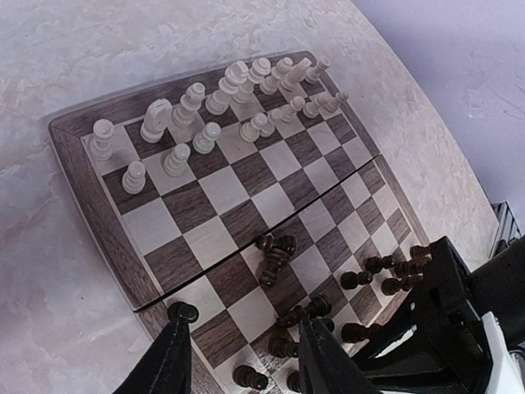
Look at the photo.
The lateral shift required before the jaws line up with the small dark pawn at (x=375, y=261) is 12.0 centimeters right.
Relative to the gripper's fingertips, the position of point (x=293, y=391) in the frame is lower.
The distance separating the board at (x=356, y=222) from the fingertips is 21.9 centimeters.
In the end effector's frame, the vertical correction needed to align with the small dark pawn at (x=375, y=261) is 10.5 centimeters down.
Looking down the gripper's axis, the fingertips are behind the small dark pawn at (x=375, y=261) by 14.6 centimeters.
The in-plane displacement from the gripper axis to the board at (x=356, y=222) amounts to 10.6 centimeters right and 8.1 centimeters down.
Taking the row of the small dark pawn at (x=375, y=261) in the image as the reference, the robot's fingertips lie below it.
